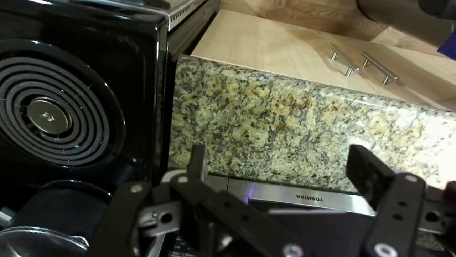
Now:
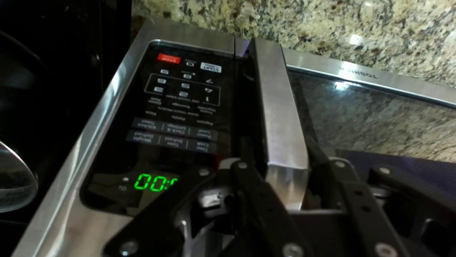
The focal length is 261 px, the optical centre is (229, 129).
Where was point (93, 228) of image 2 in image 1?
out of view
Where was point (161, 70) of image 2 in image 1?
hidden
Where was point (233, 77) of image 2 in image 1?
hidden
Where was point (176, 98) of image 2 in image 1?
hidden
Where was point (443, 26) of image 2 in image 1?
hidden
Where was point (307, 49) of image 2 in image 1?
[279, 178]
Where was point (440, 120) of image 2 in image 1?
hidden
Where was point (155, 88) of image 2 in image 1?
hidden
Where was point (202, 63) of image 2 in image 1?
hidden
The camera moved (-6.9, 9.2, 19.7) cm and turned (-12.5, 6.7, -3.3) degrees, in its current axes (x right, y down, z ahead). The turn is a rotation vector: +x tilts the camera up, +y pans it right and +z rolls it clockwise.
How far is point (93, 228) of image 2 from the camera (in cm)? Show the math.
Match in image 1: out of view, so can't triangulate
Depth ≈ 14.2 cm
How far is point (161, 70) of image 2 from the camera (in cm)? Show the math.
Match in image 1: hidden, so can't triangulate
Depth ≈ 24.4 cm
